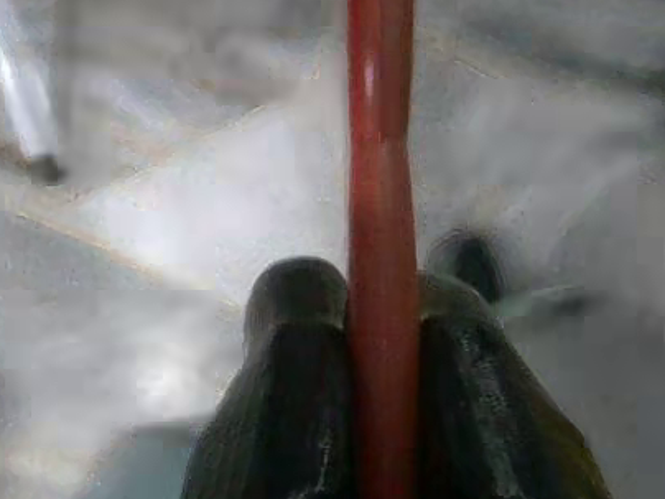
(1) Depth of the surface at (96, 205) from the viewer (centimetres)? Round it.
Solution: 67
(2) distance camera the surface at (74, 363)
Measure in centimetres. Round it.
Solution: 68
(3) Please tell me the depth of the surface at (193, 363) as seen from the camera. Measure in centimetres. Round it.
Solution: 66
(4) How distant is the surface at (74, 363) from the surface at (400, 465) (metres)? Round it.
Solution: 0.68
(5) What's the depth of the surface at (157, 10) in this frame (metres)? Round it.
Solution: 0.66
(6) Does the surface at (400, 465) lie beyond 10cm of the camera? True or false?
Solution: false
